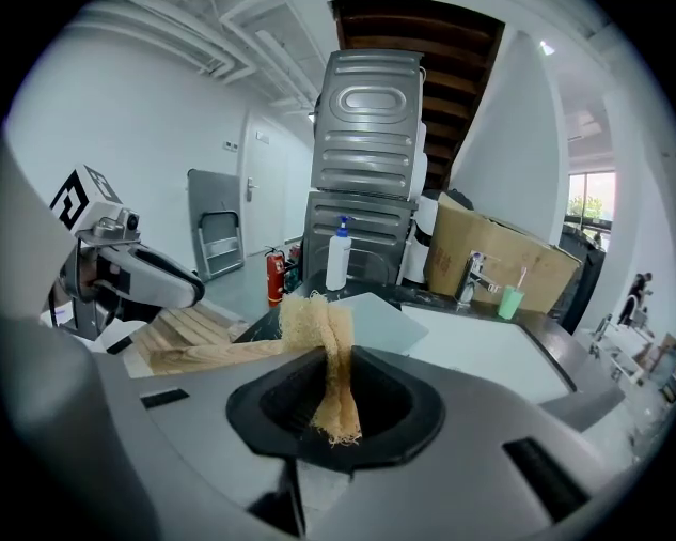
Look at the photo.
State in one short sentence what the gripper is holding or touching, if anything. The gripper is holding a tan, fibrous piece that looks like a loofah.
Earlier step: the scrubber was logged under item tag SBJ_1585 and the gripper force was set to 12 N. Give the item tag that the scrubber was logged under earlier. SBJ_1585
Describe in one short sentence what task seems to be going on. The robot seems to be handling a loofah-like scrubber at a sink, perhaps for cleaning.
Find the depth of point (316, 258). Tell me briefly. About 87.0 cm.
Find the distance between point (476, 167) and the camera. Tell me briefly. 114.1 cm.
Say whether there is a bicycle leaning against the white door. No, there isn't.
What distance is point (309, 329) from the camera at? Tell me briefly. Point (309, 329) sits about 11.9 cm away.
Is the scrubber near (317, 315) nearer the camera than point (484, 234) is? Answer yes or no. Yes.
